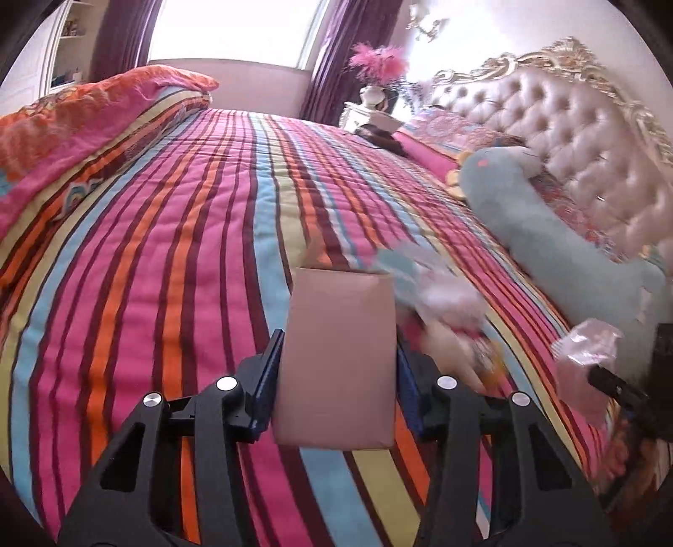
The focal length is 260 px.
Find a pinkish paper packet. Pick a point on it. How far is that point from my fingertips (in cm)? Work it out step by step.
Where the fingertips would meet: pixel (335, 341), depth ≈ 13.1 cm
Pinkish paper packet: pixel (337, 362), depth ≈ 9.4 cm
Ahead = object depth − fingertip depth = 9.4 − 13.1 = -3.7 cm
Right of the fingertips ≈ 0.1 cm
Down from the fingertips ≈ -0.1 cm
Total distance = √(ahead² + right² + down²) = √((-3.7)² + 0.1² + (-0.1)²) = 3.7 cm
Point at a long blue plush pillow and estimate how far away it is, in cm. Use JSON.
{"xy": [547, 236], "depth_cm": 51.2}
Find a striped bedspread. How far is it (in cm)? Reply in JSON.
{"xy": [168, 236], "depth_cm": 26.2}
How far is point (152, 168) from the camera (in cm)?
37.1
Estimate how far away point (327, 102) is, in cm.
209.8
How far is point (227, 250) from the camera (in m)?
0.280
